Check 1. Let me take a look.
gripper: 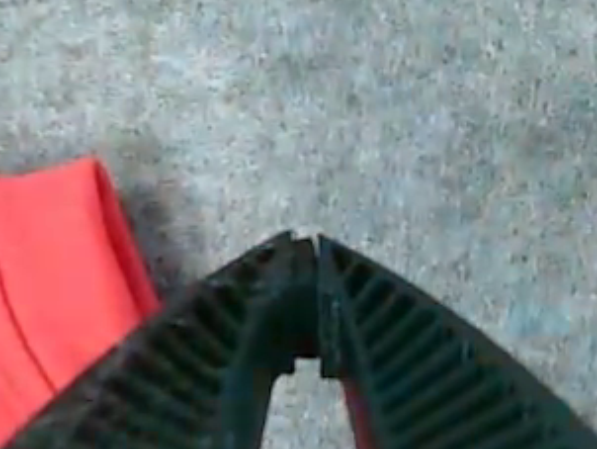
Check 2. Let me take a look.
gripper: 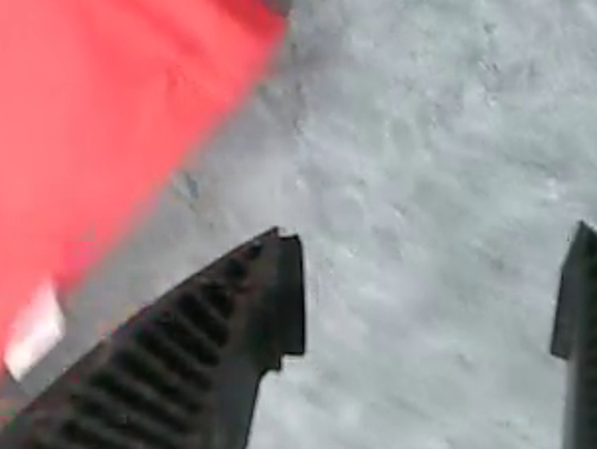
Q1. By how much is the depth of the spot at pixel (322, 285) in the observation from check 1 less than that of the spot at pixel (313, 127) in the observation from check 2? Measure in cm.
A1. 8.0

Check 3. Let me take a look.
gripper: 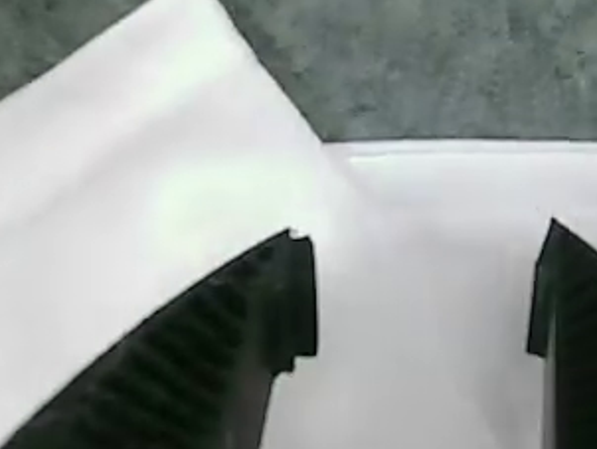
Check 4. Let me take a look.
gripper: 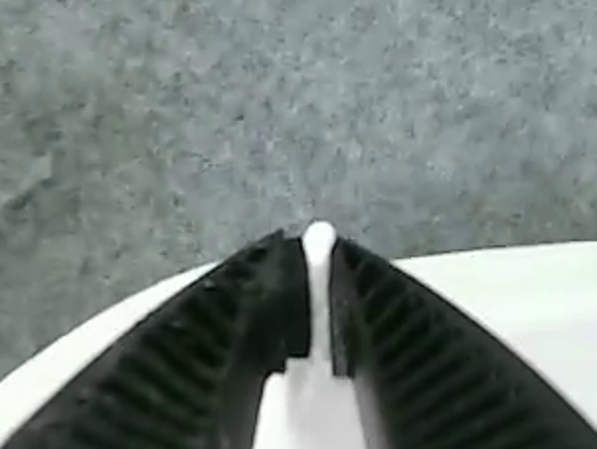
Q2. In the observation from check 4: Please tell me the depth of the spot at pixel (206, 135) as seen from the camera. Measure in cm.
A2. 18.7

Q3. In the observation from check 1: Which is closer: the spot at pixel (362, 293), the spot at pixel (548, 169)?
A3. spot at pixel (362, 293)

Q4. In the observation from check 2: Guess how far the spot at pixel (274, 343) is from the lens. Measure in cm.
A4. 12.6

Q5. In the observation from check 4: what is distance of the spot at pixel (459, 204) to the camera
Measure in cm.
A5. 18.6

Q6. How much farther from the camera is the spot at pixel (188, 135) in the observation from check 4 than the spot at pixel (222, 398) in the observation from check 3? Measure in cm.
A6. 8.3

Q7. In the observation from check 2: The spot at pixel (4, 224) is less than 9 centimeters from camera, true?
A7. No.

